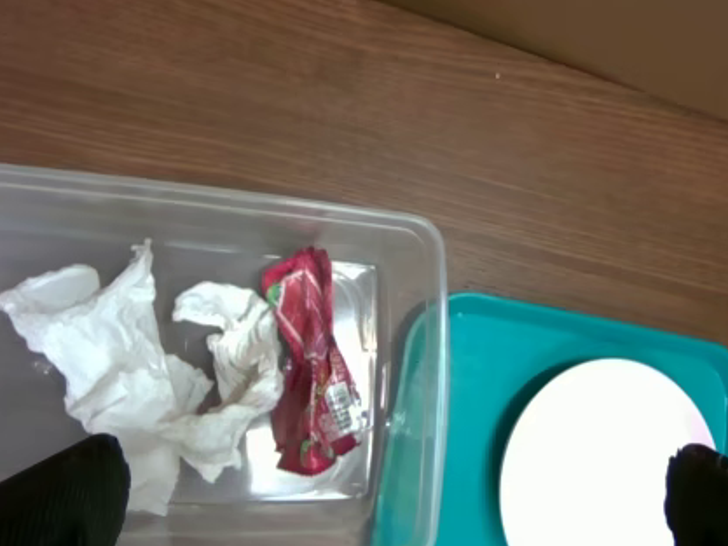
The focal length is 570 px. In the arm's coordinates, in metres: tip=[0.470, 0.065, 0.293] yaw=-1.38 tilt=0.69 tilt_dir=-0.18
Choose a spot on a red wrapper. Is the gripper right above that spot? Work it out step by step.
Red wrapper: pixel (315, 419)
Spot straight below the gripper: (277, 394)
Offset right in the image: about 0.023 m
Offset up in the image: about -0.016 m
Image right, in the arm's axes = (cos(yaw), sin(yaw)) = (cos(-1.38), sin(-1.38)) = (0.190, -0.982)
Image up, in the arm's axes = (-sin(yaw), cos(yaw)) = (0.982, 0.190)
Move = offset right * image right + offset up * image up = 0.023 * (0.190, -0.982) + (-0.016) * (0.982, 0.190) = (-0.011, -0.026) m
Target = tip + move = (0.470, 0.065) + (-0.011, -0.026) = (0.459, 0.039) m
Distance to move = sqrt((-0.011)^2 + (-0.026)^2) = 0.028 m
Lined up (within 0.02 m)? 0.028 >= 0.02, so no
